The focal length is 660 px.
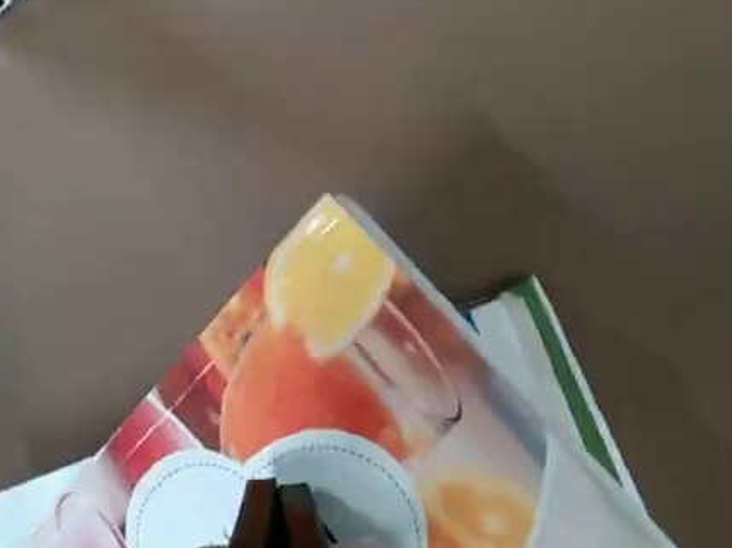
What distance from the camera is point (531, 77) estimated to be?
19.5cm

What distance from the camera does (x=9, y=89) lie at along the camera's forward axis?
0.286 metres

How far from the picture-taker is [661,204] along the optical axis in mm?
179

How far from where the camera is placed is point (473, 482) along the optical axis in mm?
144

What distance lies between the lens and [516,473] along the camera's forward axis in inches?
5.59

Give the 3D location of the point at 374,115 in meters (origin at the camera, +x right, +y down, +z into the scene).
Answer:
(0.003, -0.051, 0.214)

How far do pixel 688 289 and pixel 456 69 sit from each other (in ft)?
0.301

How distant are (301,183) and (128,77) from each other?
9.3 centimetres

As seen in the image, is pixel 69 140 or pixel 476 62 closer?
pixel 476 62

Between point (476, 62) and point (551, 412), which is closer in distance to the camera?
point (551, 412)

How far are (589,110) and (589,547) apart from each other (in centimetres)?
11.5

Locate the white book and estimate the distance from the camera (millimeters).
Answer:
[2, 535], 213 millimeters

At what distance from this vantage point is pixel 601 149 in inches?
7.32

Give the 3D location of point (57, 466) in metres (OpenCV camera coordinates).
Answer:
(-0.128, 0.080, 0.265)

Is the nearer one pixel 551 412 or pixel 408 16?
pixel 551 412

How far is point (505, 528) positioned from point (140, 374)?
0.521ft

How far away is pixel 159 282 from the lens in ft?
0.809

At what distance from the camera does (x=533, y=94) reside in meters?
0.194

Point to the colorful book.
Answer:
[309, 361]
